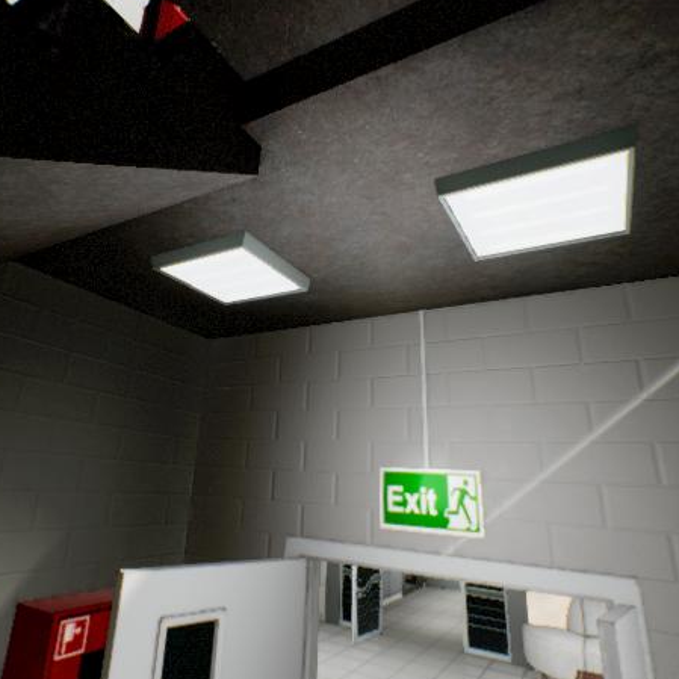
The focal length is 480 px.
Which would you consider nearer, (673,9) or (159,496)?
(673,9)

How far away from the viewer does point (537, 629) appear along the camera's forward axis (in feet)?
25.0

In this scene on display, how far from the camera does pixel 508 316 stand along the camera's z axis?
244 cm

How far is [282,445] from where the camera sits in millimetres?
2811

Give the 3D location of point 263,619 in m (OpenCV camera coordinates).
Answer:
(-0.36, 1.28, 2.26)

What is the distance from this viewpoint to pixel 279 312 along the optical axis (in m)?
2.72

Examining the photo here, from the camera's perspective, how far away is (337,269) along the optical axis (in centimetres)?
216

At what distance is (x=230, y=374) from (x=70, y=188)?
87.7 inches

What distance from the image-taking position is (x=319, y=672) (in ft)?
22.9

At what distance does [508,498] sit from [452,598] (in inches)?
473

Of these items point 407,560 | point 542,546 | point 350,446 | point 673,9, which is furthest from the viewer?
point 350,446

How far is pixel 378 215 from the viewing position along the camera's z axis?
1718 mm

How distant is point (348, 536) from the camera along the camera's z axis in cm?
250

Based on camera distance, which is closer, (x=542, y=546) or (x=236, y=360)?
(x=542, y=546)

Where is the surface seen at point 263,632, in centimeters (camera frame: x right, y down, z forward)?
(-35, 133, 225)

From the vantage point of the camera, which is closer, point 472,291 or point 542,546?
point 542,546

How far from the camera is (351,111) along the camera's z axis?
123 centimetres

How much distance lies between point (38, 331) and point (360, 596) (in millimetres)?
8057

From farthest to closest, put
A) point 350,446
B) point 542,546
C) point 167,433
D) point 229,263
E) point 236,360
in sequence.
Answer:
point 236,360 → point 167,433 → point 350,446 → point 542,546 → point 229,263

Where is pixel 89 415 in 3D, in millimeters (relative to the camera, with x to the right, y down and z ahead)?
(-1293, 389, 2406)

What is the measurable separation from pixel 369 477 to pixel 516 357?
3.05 ft

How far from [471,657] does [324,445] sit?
292 inches

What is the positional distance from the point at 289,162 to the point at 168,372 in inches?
74.8
